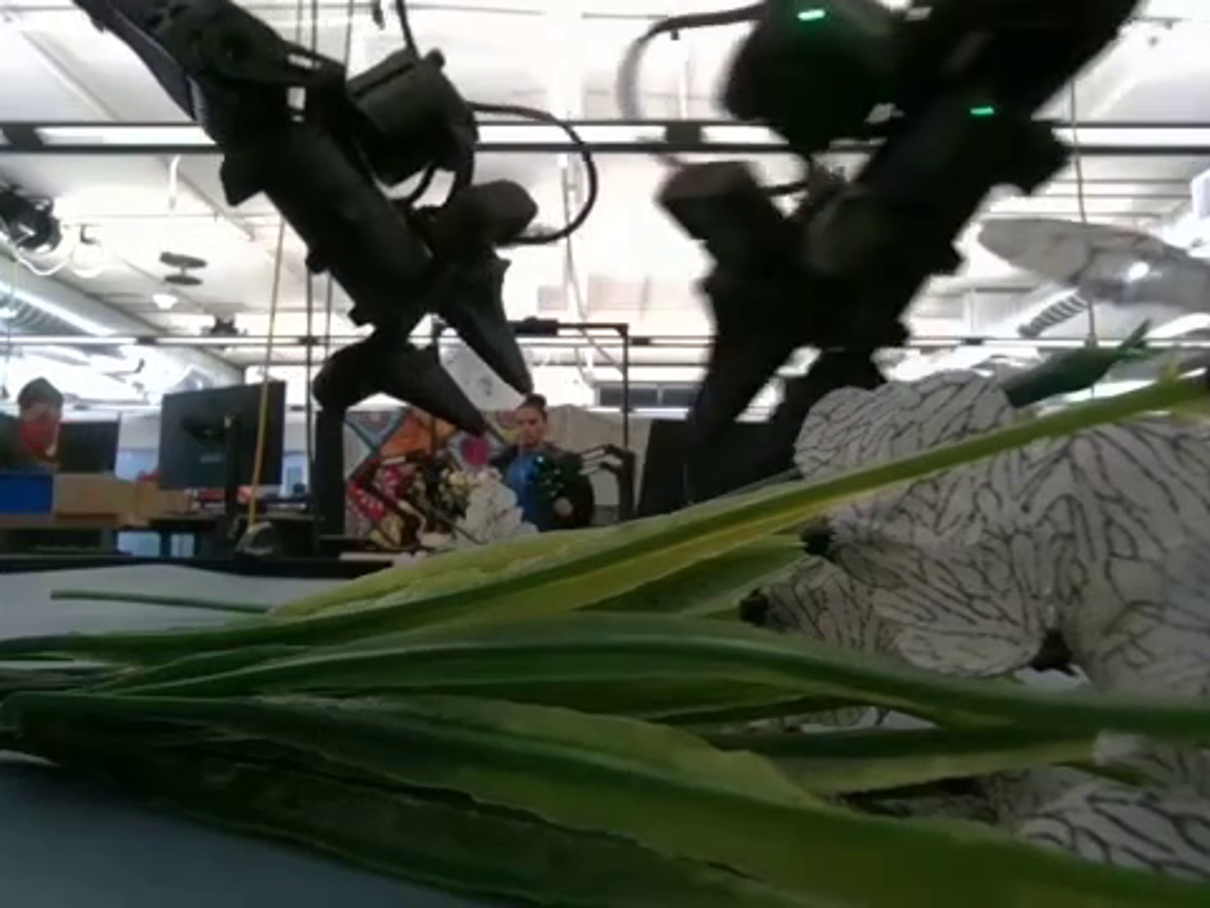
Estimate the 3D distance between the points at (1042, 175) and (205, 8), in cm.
44.6
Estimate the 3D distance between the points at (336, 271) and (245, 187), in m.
0.08
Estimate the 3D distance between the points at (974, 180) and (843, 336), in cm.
8.4
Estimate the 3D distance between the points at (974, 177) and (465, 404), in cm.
30.5
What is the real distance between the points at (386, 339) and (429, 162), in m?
0.12
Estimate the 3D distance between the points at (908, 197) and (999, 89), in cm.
6.6
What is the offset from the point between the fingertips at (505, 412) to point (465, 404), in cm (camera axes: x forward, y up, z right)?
1.6, 0.6, -2.7
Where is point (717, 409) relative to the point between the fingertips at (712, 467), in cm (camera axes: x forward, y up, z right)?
-2.0, 2.4, -0.1
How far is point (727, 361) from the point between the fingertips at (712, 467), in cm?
4.7
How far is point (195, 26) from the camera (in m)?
0.46
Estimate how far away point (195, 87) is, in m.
0.46
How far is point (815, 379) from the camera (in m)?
0.38
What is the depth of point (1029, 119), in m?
0.36
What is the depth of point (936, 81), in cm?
36.4
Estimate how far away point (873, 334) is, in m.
0.37
